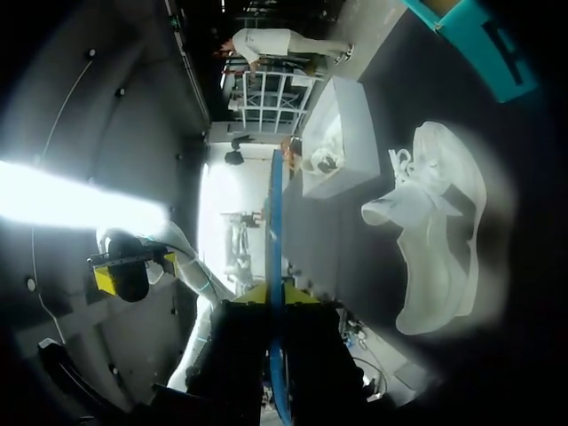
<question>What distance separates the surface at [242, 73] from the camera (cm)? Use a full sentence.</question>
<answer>The surface at [242, 73] sits 250.1 centimeters from the camera.</answer>
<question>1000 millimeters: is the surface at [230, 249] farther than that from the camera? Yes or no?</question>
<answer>Yes</answer>
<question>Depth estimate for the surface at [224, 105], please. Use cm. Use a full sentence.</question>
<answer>The surface at [224, 105] appears at a camera distance of 432.6 centimeters.</answer>
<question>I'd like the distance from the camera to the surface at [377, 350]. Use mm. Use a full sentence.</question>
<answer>In camera coordinates, the surface at [377, 350] has a depth of 1159 millimeters.</answer>
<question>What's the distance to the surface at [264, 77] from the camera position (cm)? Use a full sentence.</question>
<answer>The camera is separated from the surface at [264, 77] by 267.4 centimeters.</answer>
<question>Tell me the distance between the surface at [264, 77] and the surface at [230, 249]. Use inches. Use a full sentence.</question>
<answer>The direct distance between the surface at [264, 77] and the surface at [230, 249] works out to 115.6 inches.</answer>
